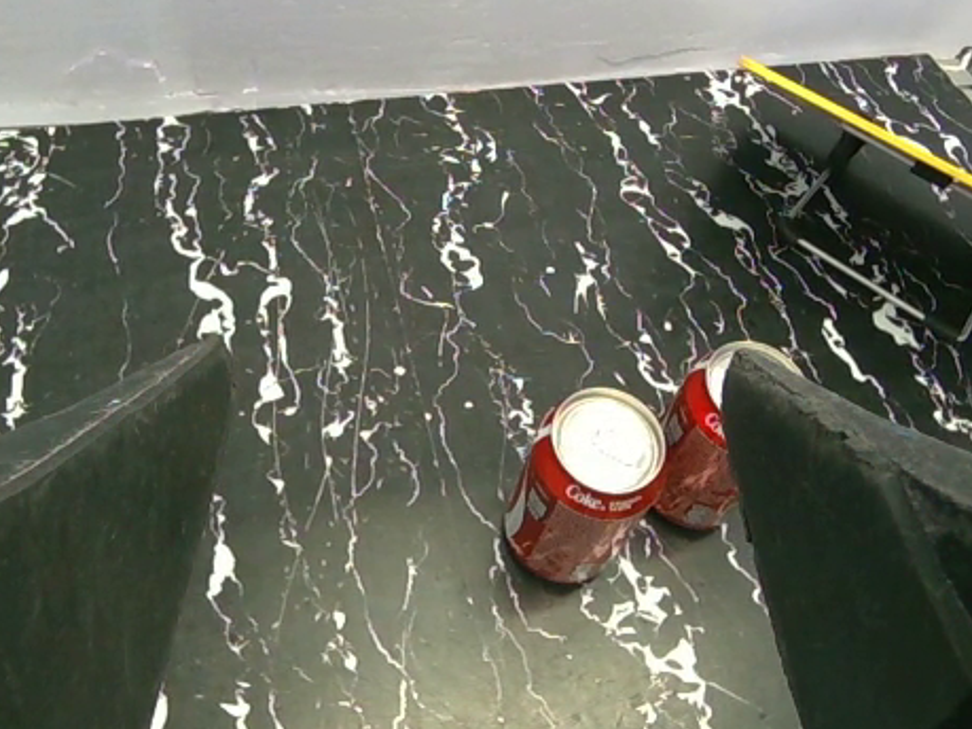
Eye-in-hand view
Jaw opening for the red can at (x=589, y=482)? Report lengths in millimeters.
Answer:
Looks like 58mm.
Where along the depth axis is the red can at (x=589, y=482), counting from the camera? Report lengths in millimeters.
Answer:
It's 370mm away.
